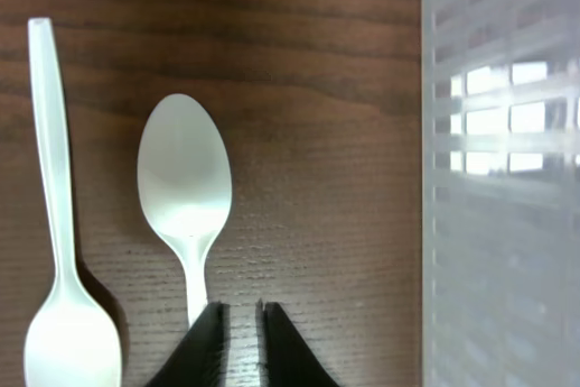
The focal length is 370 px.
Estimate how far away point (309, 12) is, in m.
0.148
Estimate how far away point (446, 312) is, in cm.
16.8
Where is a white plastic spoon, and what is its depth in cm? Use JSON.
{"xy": [183, 167], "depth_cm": 14.9}
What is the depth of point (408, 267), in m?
0.165
